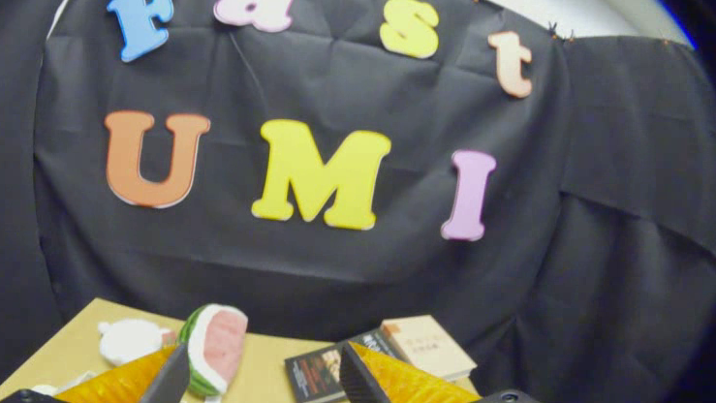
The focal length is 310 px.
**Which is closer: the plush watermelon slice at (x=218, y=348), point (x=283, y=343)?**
The plush watermelon slice at (x=218, y=348) sits closer.

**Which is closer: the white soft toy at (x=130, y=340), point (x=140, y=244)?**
The white soft toy at (x=130, y=340) sits closer.

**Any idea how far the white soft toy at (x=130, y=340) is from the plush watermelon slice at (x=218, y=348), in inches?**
roughly 8.1in

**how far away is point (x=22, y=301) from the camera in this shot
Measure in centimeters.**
That's 52.6cm.

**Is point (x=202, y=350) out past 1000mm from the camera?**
No.

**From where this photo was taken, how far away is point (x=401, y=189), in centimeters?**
Estimated at 93.4cm.

